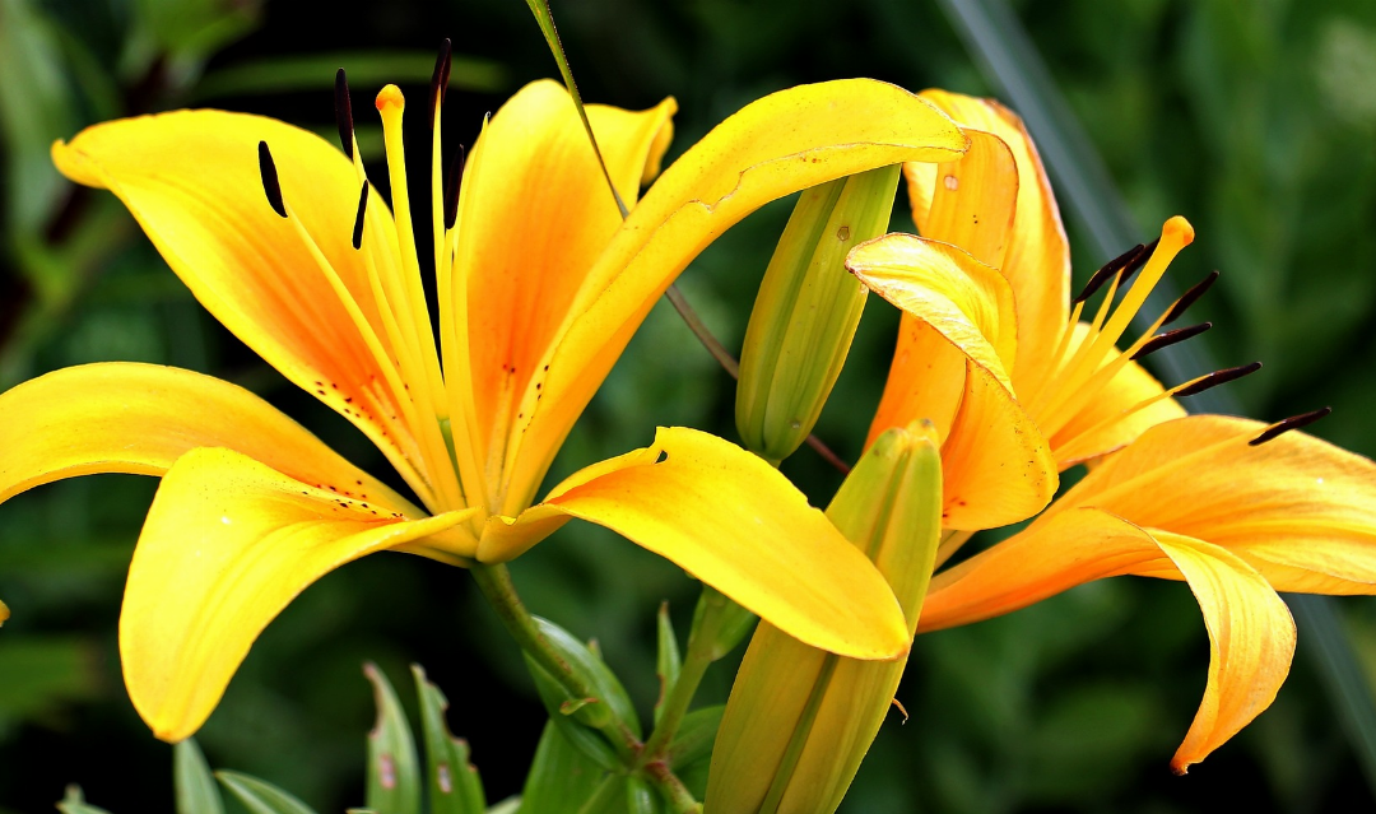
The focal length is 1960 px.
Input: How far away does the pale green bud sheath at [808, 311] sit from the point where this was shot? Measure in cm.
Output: 34.3 cm
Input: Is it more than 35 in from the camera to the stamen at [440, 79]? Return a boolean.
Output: false
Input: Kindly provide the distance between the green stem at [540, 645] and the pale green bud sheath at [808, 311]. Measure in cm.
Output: 7.7 cm
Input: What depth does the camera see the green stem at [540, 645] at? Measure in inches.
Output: 13.8 in
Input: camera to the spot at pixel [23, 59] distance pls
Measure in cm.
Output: 53.8 cm
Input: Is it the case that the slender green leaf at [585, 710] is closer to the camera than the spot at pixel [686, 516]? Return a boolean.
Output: false
